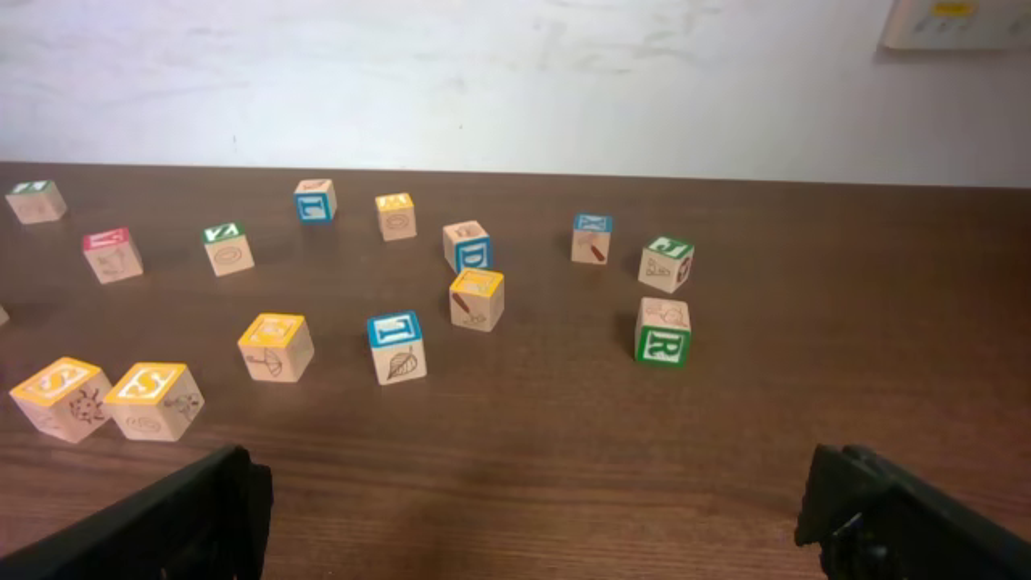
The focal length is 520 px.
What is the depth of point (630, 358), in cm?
34.3
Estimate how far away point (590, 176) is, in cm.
59.8
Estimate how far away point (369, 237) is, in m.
0.480
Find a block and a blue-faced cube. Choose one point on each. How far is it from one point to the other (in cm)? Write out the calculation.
Block: at (58, 397), depth ≈ 27.3 cm
Blue-faced cube: at (592, 226), depth ≈ 43.1 cm
Offset across the image ≈ 32.4 cm
Depth offset = 43.1 - 27.3 = 15.8 cm
Straight-line distance = √(offset across the image² + depth offset²) = √(32.4² + 15.8²) = 36.0 cm
